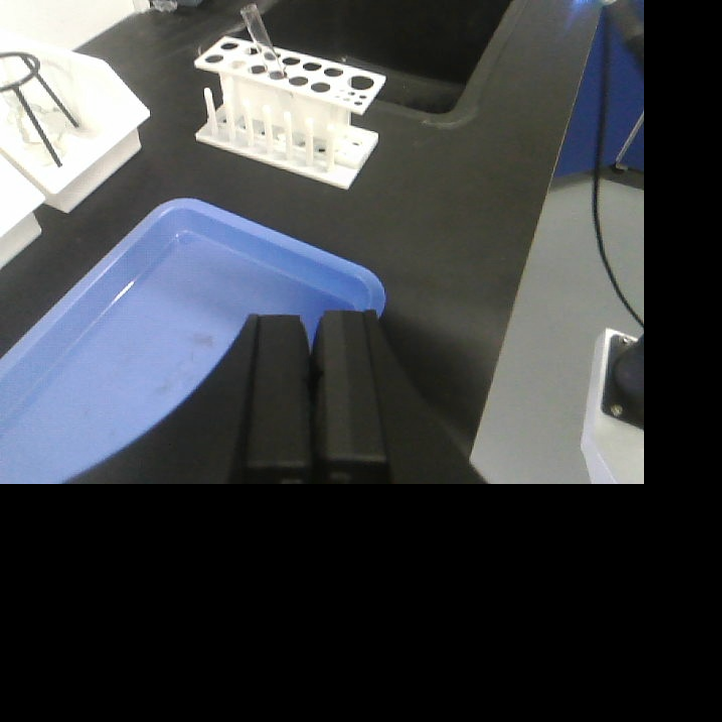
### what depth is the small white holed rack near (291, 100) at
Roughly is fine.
57 centimetres

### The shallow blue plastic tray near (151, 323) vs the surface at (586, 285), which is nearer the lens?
The shallow blue plastic tray near (151, 323)

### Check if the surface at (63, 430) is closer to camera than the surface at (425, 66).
Yes

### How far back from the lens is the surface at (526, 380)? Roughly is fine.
126 centimetres

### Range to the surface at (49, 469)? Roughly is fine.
39 centimetres

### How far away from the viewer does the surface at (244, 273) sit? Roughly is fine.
51 centimetres

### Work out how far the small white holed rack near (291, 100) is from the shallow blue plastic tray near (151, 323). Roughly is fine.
29 centimetres

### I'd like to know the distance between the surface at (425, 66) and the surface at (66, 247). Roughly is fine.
83 centimetres

